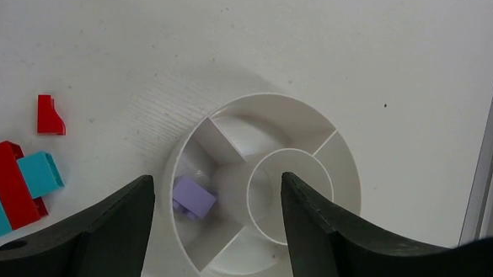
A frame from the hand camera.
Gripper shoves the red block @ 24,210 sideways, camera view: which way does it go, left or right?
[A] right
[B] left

[B]

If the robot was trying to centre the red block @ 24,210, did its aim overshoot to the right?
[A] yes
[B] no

[A]

